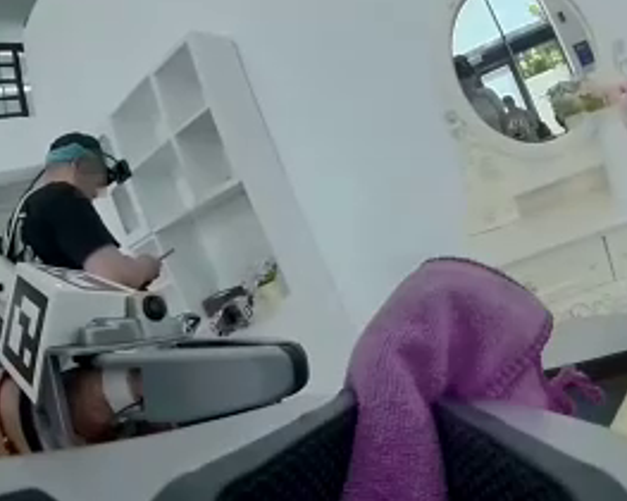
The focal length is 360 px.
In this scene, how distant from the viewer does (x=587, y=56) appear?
0.790 m

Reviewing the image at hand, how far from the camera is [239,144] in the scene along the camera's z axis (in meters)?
1.386

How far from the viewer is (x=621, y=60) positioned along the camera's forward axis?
28.66 inches

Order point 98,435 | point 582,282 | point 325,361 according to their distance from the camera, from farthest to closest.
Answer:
1. point 325,361
2. point 582,282
3. point 98,435

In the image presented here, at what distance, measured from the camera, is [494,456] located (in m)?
0.071

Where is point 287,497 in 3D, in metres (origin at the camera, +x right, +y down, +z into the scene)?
(-0.008, 0.057, 0.077)

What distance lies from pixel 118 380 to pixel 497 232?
108.2 centimetres

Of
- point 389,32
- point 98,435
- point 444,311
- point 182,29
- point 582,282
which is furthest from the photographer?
point 182,29

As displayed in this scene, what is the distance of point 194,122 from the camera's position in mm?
1412

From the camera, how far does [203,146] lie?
4.909ft

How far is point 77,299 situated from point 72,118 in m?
2.873

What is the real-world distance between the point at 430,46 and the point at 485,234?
0.664m

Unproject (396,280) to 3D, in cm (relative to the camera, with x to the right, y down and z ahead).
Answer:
(32.2, 12.0, 137.8)

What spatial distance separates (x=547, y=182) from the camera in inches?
36.71

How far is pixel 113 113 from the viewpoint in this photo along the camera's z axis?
168.8 centimetres

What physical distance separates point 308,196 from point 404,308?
1404 mm

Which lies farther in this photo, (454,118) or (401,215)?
(401,215)

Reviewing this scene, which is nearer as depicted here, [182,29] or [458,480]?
[458,480]

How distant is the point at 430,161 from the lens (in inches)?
46.06

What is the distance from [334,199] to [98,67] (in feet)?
6.110

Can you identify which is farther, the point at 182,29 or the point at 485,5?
the point at 182,29

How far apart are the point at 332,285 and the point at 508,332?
1.465 meters

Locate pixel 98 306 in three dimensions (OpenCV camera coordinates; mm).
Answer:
(-134, 36, 219)
